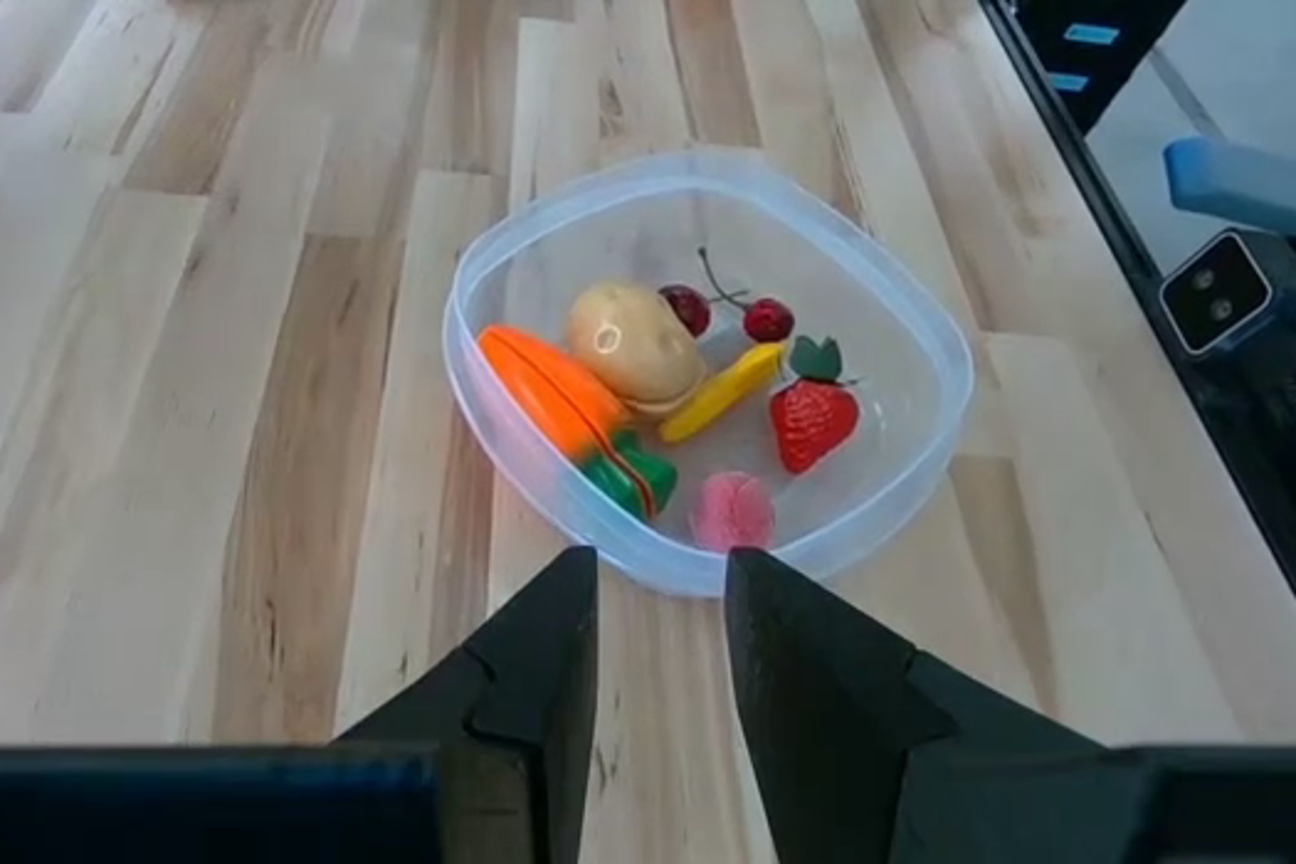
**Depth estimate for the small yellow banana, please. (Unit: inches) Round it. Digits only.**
12

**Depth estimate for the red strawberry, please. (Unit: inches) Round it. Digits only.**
12

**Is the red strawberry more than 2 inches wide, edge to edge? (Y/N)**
N.

